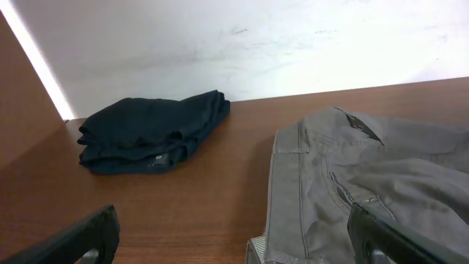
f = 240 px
end effector approach distance the grey-olive garment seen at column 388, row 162:
8.3 inches
the grey-olive garment left-right relation to gripper:
Right
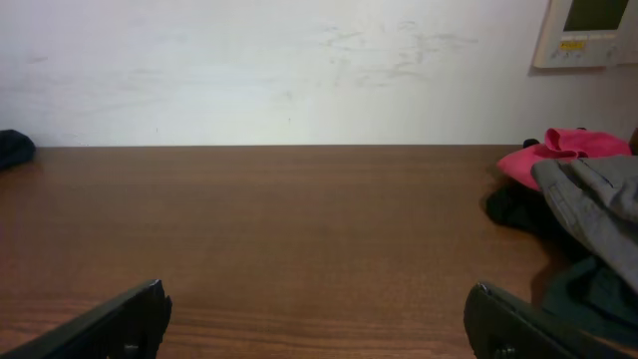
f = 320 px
end effector approach distance the grey-olive garment seen at column 603, row 230:
7.5 inches
the grey-olive garment seen at column 603, row 230 left-right relation to gripper:
Right
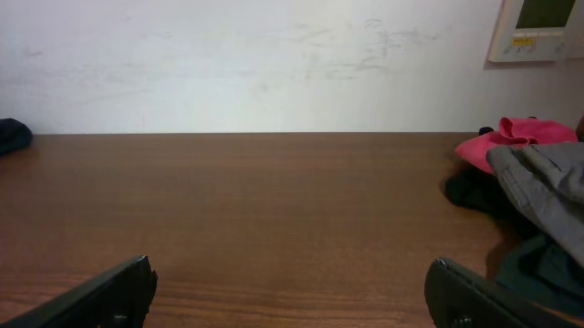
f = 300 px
end effector approach distance the grey-olive garment seen at column 538, row 169:
9.4 inches
the grey-olive garment seen at column 538, row 169 left-right relation to gripper:
Right
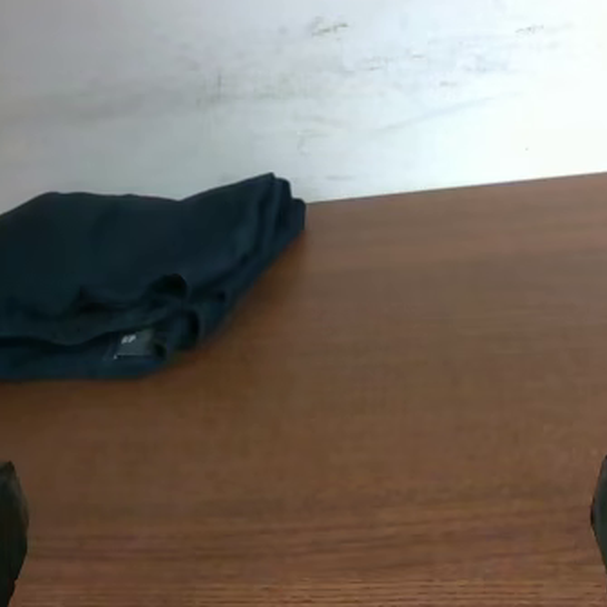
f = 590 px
end effector approach distance the small label:
11.1 inches
the small label left-right relation to gripper:
Left
